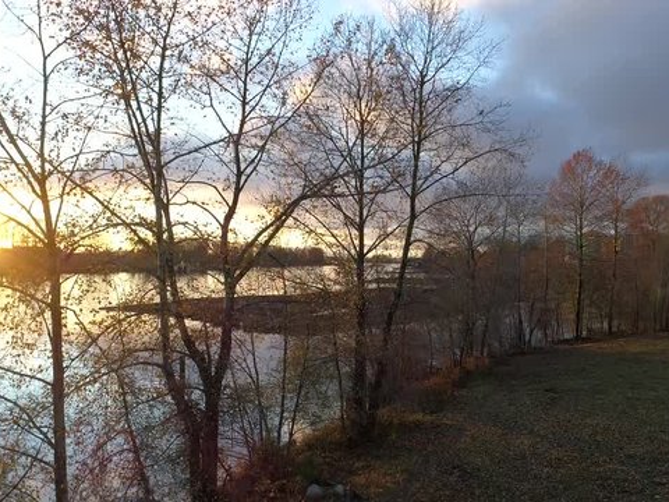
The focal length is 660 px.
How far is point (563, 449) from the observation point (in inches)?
893

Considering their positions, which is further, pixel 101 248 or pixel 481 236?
pixel 481 236

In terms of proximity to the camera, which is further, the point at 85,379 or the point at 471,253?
the point at 471,253

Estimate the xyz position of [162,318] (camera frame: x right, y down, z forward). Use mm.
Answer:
(-3846, 1510, 14514)

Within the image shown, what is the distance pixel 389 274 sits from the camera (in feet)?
84.0

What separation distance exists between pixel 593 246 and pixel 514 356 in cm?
1756

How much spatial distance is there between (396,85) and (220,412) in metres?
12.5

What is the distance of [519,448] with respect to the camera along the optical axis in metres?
23.2

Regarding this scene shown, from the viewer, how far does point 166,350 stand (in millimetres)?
14107

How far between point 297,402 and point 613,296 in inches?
1885

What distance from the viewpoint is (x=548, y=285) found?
55.0 meters

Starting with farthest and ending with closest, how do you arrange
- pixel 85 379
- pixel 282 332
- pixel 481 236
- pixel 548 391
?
pixel 481 236, pixel 548 391, pixel 282 332, pixel 85 379

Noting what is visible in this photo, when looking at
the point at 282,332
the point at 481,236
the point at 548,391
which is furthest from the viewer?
the point at 481,236

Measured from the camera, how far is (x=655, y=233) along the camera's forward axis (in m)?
67.8

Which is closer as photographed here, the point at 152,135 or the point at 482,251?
the point at 152,135

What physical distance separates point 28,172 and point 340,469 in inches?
535

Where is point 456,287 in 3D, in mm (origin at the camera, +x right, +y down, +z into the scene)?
(6906, 2098, 37535)

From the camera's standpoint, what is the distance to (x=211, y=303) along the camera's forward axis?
16162mm

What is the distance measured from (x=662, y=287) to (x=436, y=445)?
46252mm

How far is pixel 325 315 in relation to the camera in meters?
20.4

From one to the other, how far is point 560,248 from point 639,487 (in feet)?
141

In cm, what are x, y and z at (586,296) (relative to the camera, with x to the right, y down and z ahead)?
(2267, 409, 6011)

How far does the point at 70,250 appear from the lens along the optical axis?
13144 millimetres
